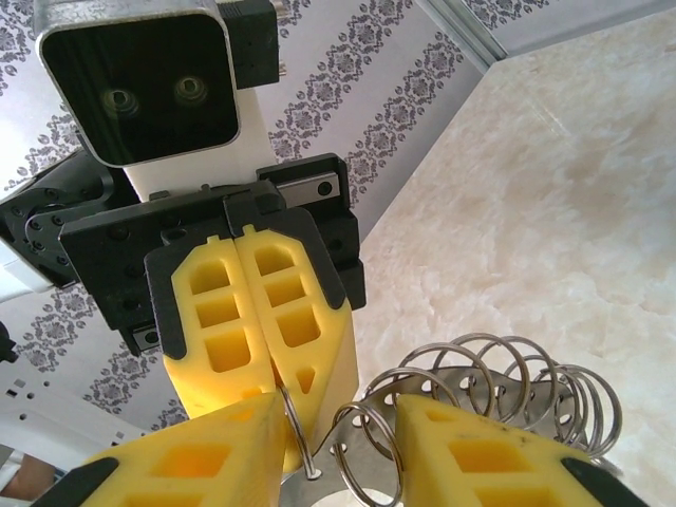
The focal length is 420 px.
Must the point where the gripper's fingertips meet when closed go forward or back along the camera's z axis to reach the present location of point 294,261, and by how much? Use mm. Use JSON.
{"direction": "forward", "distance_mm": 30}

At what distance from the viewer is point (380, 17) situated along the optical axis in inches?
27.82

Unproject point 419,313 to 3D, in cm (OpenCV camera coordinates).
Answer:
(9.6, 6.5, 48.9)

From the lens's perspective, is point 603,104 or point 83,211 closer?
point 83,211

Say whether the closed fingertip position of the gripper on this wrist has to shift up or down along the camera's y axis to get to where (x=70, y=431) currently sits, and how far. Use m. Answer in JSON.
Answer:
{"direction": "down", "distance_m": 0.130}

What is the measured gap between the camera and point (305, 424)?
0.315 ft

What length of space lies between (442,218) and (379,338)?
185mm

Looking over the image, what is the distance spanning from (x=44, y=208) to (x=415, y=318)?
1.252ft

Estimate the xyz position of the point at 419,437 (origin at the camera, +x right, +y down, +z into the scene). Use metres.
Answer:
(0.014, 0.031, 0.070)

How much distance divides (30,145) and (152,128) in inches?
26.19

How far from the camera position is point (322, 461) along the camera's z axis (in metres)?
0.11

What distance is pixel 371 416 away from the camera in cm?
10.3

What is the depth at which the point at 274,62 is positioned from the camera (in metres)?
0.12

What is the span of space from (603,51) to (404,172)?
1.200ft

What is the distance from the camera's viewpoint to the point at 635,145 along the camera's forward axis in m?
0.37

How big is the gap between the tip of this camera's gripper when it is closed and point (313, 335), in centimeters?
2.8

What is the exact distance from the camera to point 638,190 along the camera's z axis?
34.0 centimetres

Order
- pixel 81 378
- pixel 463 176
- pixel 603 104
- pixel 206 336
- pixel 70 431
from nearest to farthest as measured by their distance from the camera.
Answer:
pixel 206 336 → pixel 70 431 → pixel 603 104 → pixel 463 176 → pixel 81 378

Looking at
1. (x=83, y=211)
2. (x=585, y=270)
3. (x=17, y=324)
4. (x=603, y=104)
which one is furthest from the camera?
(x=17, y=324)

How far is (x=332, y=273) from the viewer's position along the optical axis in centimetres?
12.0

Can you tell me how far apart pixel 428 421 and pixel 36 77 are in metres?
0.76

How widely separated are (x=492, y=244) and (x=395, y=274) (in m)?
0.16

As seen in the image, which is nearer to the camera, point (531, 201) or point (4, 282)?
point (4, 282)

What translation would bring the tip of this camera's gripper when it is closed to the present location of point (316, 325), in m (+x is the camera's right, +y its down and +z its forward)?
(-0.007, -0.017, 0.020)

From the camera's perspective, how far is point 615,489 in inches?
2.21

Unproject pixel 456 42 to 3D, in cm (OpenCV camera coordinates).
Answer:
(21.5, -39.1, 74.9)

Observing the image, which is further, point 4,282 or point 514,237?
point 514,237
